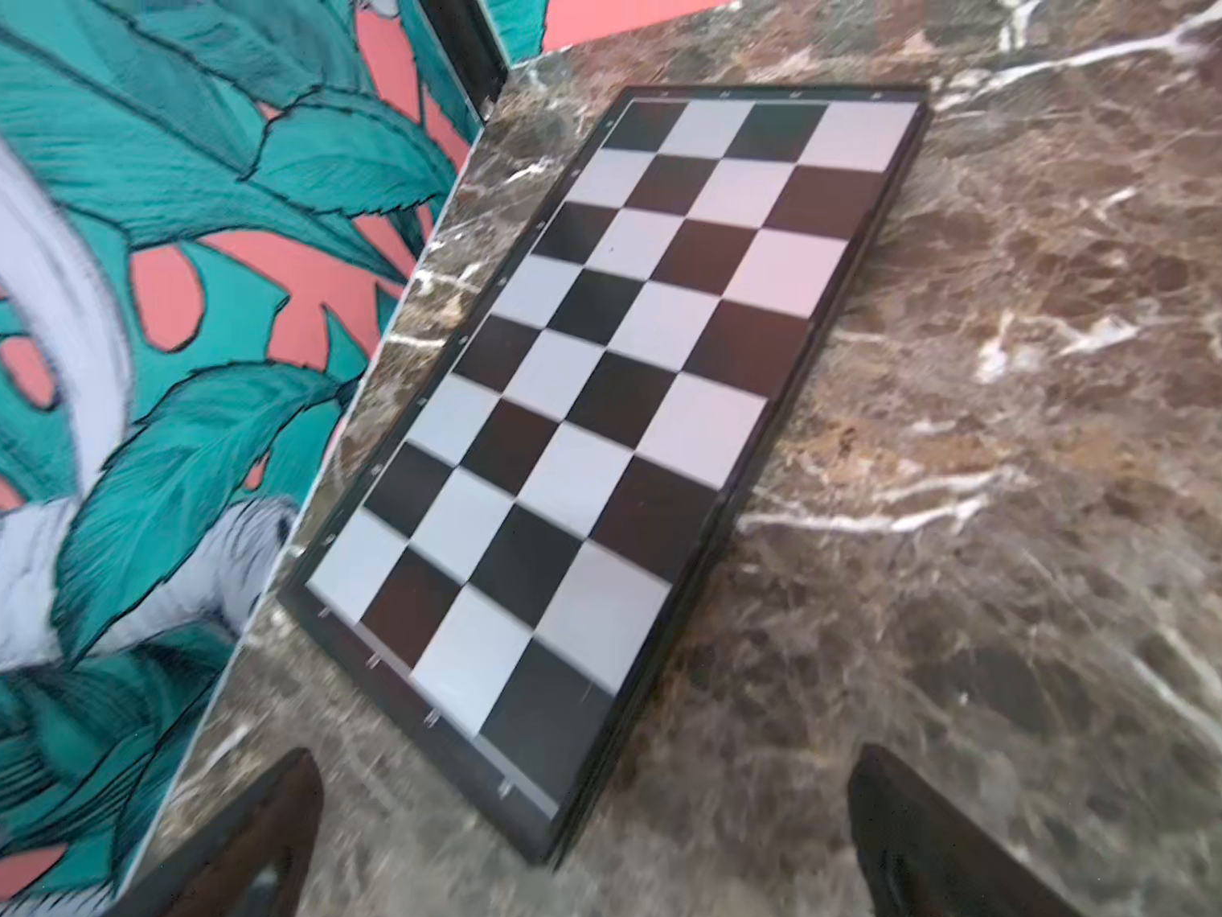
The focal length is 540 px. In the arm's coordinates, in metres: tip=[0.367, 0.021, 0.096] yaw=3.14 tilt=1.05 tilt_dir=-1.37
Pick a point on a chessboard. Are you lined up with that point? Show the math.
Chessboard: pixel (609, 400)
Spot straight below the gripper: (675, 791)
Error right in the picture ≈ -0.007 m
Error up in the picture ≈ 0.116 m
Picture right, in the arm's axes = (cos(yaw), sin(yaw)) = (cos(3.14), sin(3.14)) = (-1.000, 0.002)
Picture up, in the arm's axes = (-sin(yaw), cos(yaw)) = (-0.002, -1.000)
Move = error right * picture right + error up * picture up = -0.007 * (-1.000, 0.002) + 0.116 * (-0.002, -1.000) = (0.007, -0.116) m
Goal = tip + move = (0.367, 0.021) + (0.007, -0.116) = (0.374, -0.095) m
Distance to move = sqrt(0.007^2 + (-0.116)^2) = 0.116 m
Lined up (within 0.02 m)? 0.116 >= 0.02, so no
